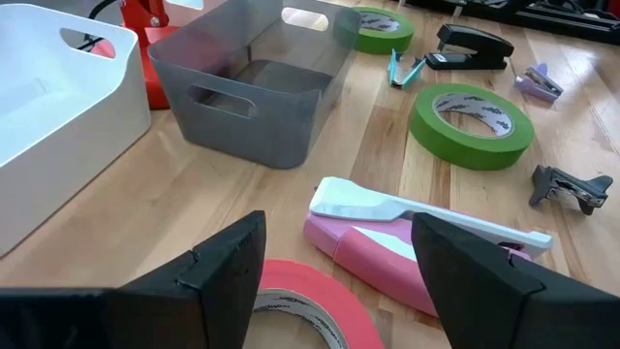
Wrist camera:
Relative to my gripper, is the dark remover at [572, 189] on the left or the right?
My answer: right.

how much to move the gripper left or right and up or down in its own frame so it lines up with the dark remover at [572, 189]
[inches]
It's 8.7 inches to the right and 2.0 inches down.

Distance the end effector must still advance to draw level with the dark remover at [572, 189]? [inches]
6.3 inches in the pointing direction.

